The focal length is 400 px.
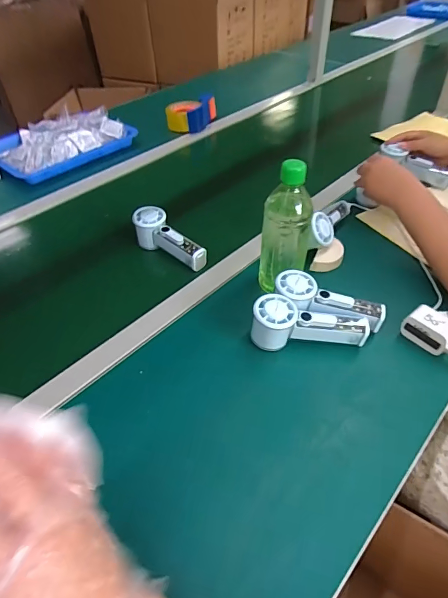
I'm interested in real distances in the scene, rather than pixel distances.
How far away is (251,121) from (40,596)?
1.310 m

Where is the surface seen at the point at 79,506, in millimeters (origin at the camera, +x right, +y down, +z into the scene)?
(-93, 133, 253)

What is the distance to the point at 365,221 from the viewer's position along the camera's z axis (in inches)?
29.57

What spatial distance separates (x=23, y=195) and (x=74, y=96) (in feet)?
4.174

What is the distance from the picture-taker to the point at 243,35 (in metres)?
1.867

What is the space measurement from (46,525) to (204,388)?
302 millimetres

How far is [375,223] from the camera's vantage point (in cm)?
74.1

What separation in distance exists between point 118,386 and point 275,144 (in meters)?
1.119

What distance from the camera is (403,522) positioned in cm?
73.5

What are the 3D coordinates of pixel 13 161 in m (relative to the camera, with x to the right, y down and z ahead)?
(-0.487, -0.319, 0.915)

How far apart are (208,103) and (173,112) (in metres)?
0.101

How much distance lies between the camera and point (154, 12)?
1.774 metres

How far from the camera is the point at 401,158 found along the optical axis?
2.718 feet

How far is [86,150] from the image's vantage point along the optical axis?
948 mm

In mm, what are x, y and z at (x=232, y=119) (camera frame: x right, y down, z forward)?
(26, -546, 1203)

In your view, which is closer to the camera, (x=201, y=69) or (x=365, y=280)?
(x=365, y=280)

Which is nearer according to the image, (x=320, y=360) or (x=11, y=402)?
(x=11, y=402)

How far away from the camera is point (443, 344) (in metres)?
0.514

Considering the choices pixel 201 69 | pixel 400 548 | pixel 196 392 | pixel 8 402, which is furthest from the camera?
pixel 201 69

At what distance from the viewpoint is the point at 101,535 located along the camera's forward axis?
254mm

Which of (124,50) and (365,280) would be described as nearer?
(365,280)

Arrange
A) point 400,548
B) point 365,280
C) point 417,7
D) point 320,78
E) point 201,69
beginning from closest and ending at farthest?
point 365,280 → point 400,548 → point 320,78 → point 201,69 → point 417,7

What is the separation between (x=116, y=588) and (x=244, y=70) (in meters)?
1.672
